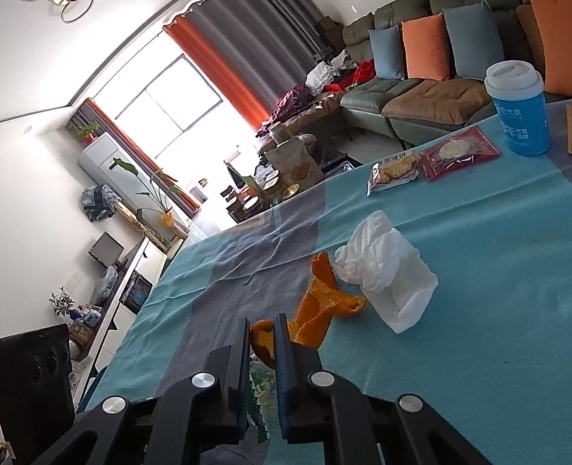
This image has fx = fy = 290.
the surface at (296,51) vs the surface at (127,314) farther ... the surface at (296,51)
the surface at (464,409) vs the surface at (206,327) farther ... the surface at (206,327)
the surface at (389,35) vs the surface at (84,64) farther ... the surface at (84,64)
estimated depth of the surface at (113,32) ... 2.15 meters
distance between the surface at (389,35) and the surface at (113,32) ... 2.75 meters
